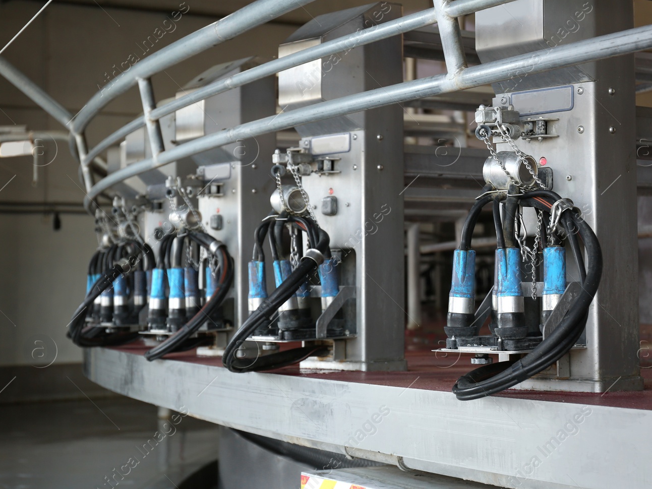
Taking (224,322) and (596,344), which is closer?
(596,344)

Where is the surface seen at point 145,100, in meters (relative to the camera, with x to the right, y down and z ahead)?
(-0.69, -0.55, 2.92)

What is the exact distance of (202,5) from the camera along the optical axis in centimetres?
901

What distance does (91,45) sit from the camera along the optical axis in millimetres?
8964

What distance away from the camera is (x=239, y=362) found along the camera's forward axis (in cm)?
253

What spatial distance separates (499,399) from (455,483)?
0.47m

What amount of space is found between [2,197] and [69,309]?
4.82 ft

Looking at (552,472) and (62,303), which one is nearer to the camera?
(552,472)

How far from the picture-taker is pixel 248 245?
3.30 metres

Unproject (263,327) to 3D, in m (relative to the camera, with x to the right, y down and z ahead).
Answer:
(-0.21, 0.28, 2.53)

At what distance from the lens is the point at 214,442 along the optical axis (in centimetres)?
642

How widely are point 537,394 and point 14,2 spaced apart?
8.52 meters

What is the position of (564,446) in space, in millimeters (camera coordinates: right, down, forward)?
(505, 428, 1600)

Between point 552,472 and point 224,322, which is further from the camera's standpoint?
point 224,322

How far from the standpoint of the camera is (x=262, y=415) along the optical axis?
8.40 feet

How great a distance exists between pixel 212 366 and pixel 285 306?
0.51m

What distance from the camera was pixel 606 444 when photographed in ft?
5.00

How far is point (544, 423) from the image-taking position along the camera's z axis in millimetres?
1637

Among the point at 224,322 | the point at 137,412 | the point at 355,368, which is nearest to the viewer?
the point at 355,368

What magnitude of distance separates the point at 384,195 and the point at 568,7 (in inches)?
39.1

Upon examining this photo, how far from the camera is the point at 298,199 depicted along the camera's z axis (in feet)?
8.54

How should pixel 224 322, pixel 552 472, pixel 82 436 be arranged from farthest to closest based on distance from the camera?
1. pixel 82 436
2. pixel 224 322
3. pixel 552 472

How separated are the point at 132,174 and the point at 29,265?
20.0ft
